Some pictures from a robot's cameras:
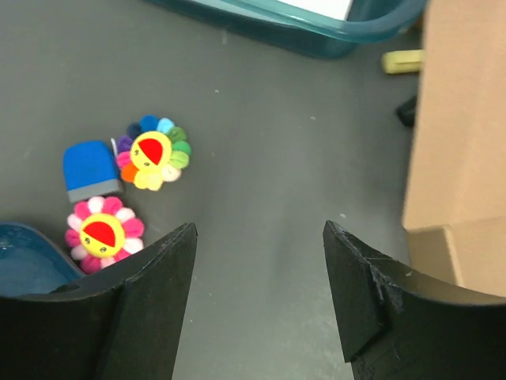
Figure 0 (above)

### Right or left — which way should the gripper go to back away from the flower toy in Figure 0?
right

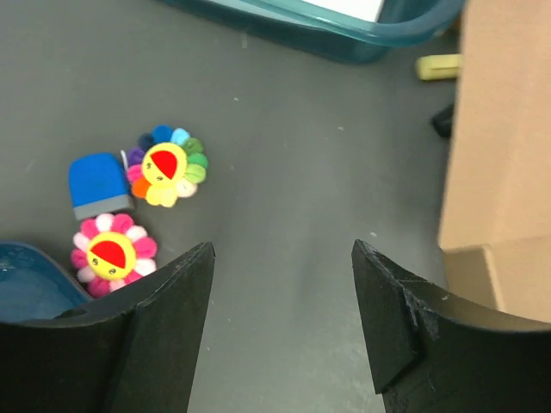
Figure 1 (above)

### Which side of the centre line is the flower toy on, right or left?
left

